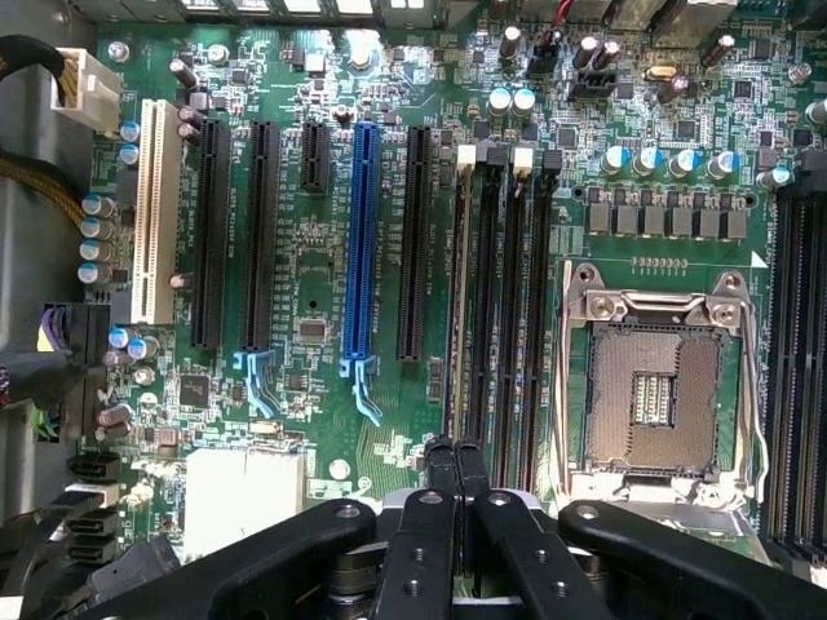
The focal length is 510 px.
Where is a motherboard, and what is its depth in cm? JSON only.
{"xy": [495, 229], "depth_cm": 19.7}
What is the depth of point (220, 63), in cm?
20.4
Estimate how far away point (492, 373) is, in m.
0.20
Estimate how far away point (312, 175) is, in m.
0.20
